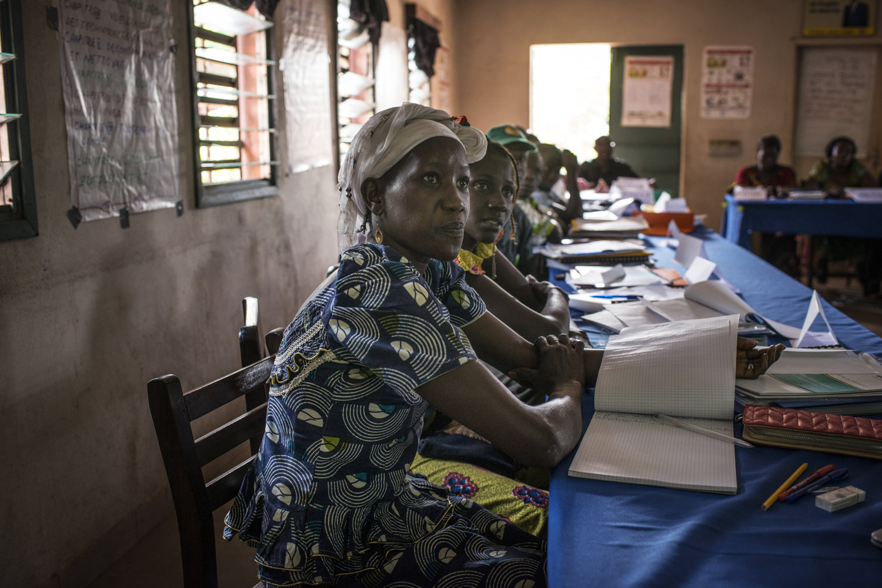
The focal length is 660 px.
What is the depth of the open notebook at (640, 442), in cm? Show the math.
Opposite edges: (673, 321), (674, 488)
Real size parallel to the image plane ≈ 26.9 cm
Size in the image = √((674 − 673)² + (488 − 321)²) = 167 px
Depth = focal length × real size / size in the image = 660 × 26.9 / 167 = 106.3 cm
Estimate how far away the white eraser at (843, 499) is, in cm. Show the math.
Opposite edges: (816, 506), (864, 490)
Real size parallel to the image plane ≈ 6.1 cm
Size in the image = √((864 − 816)² + (506 − 490)²) = 51 px
Depth = focal length × real size / size in the image = 660 × 6.1 / 51 = 78.9 cm
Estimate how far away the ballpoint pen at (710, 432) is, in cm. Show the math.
Opposite edges: (657, 416), (752, 447)
Real size parallel to the image plane ≈ 15.4 cm
Size in the image = √((752 − 657)² + (447 − 416)²) = 100 px
Depth = focal length × real size / size in the image = 660 × 15.4 / 100 = 101.6 cm
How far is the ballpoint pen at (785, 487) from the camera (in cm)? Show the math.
Opposite edges: (807, 463), (762, 509)
Real size parallel to the image plane ≈ 8.1 cm
Size in the image = √((807 − 762)² + (509 − 463)²) = 64 px
Depth = focal length × real size / size in the image = 660 × 8.1 / 64 = 83.5 cm
